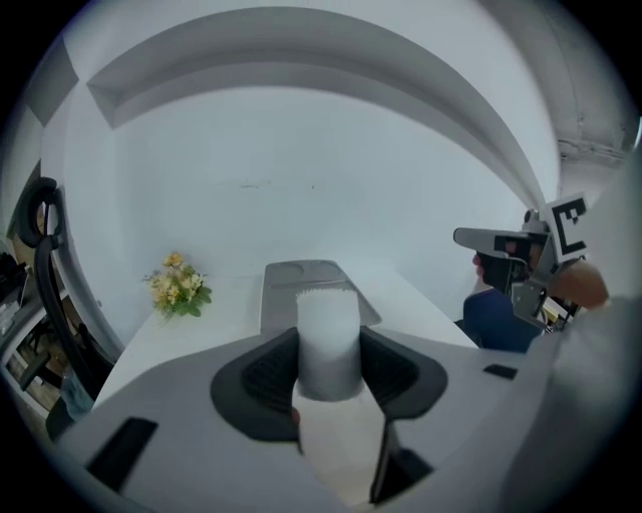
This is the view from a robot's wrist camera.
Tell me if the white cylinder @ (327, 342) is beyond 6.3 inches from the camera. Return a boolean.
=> false
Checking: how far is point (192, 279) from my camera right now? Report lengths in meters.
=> 0.319
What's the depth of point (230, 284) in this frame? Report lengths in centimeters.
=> 42.4
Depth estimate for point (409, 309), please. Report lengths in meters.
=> 0.382
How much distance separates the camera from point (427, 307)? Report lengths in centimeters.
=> 38.9
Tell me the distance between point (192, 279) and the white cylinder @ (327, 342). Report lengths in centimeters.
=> 41.0
